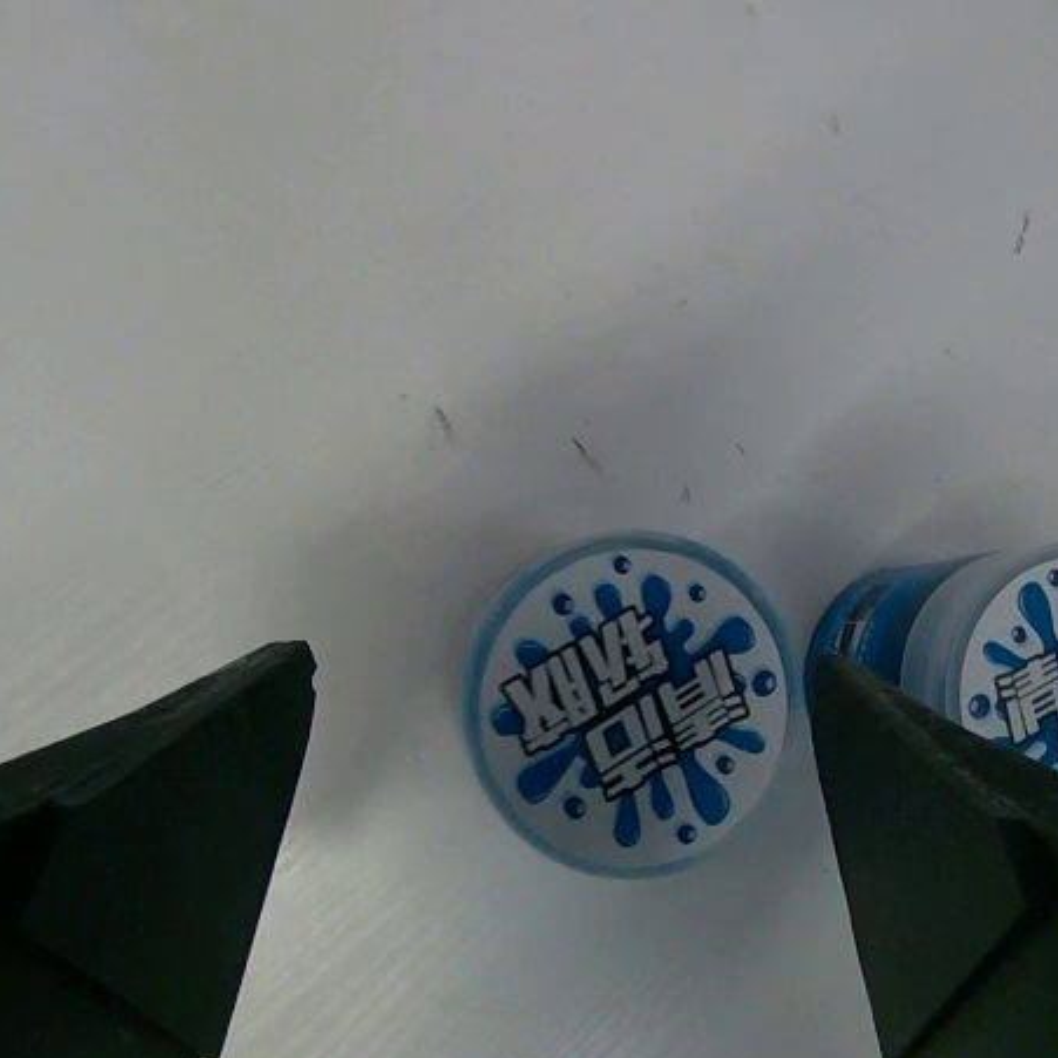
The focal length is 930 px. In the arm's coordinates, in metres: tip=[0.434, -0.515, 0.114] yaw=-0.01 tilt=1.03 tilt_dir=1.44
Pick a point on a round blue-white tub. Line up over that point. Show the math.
Round blue-white tub: at (632, 704)
Where the gripper would land: (541, 676)
Gap right in the picture ~ 0.016 m
Gap up in the picture ~ -0.005 m
Picture right, in the arm's axes = (cos(yaw), sin(yaw)) = (cos(-0.01), sin(-0.01)) = (1.000, -0.010)
Picture up, in the arm's axes = (-sin(yaw), cos(yaw)) = (0.010, 1.000)
Move = gap right * picture right + gap up * picture up = 0.016 * (1.000, -0.010) + (-0.005) * (0.010, 1.000) = (0.016, -0.005) m
Target = tip + move = (0.434, -0.515) + (0.016, -0.005) = (0.450, -0.520) m
Length of the move = sqrt(0.016**2 + (-0.005)**2) = 0.017 m
Lined up before moving (within 0.02 m)? 0.017 < 0.02, so yes
